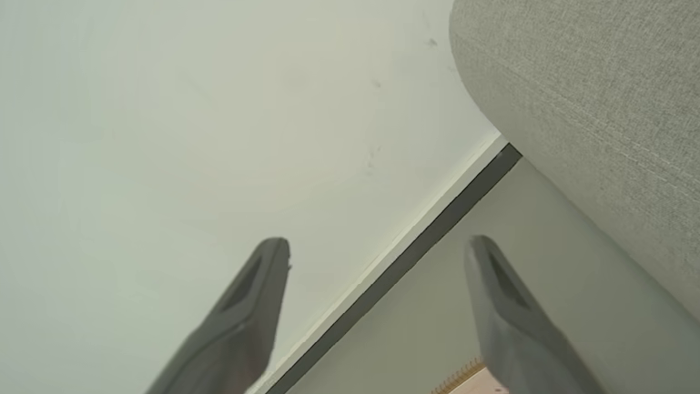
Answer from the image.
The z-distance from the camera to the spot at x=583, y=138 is 10.2 inches.
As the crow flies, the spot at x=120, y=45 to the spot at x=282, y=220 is 12.7 inches.
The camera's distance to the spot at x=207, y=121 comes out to 25.4 inches.
